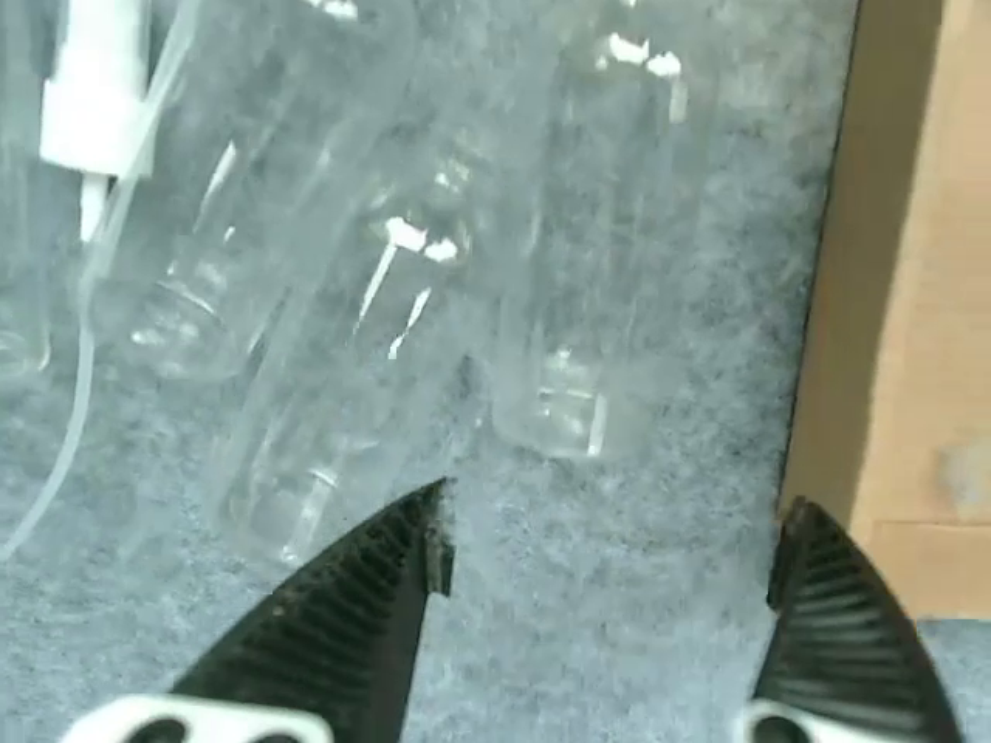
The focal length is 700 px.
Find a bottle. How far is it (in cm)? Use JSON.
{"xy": [586, 325], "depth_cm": 18.7}
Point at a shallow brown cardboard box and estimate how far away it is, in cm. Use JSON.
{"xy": [900, 321], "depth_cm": 14.4}
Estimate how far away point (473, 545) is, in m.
0.21
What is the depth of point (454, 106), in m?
0.17
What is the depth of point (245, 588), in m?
0.21
